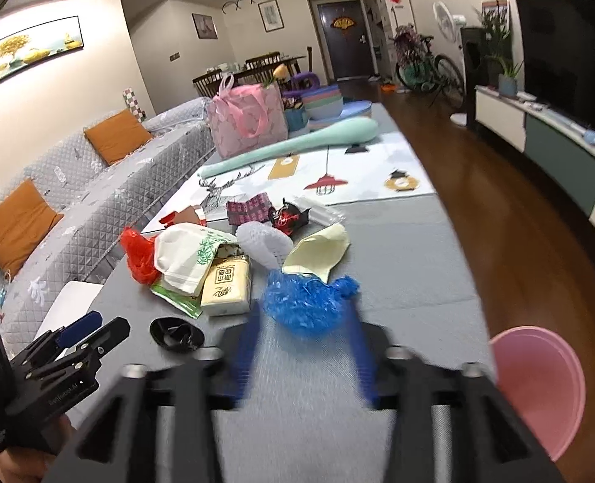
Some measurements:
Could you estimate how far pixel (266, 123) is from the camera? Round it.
About 60 cm from the camera.
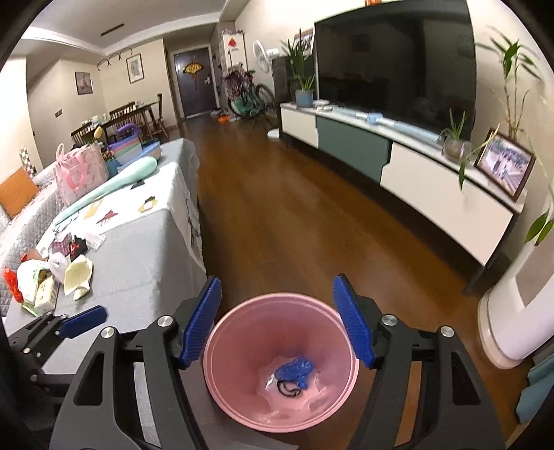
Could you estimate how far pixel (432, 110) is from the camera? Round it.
About 58 cm from the camera.
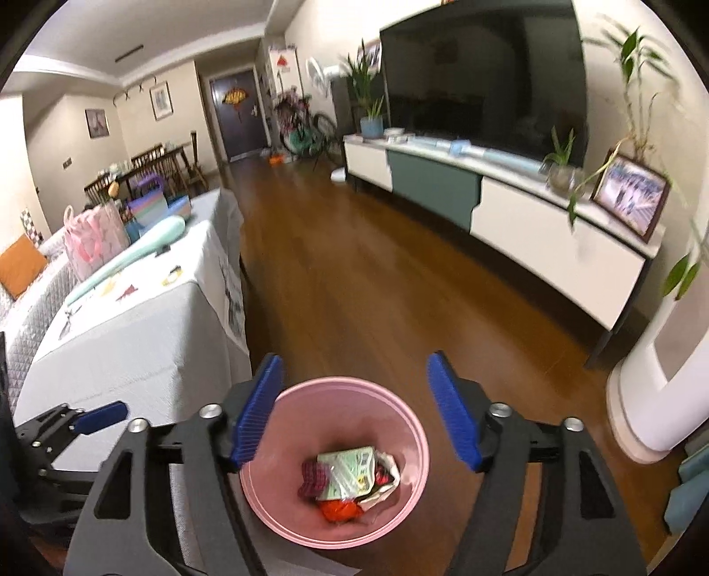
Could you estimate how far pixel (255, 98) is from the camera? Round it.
About 460 cm from the camera.
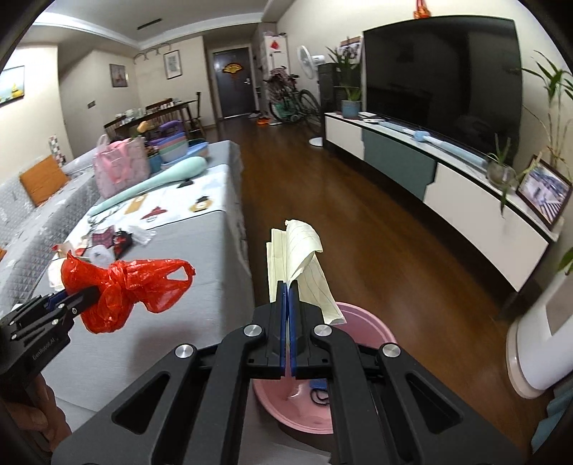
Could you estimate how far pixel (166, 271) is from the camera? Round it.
About 19 cm from the camera.
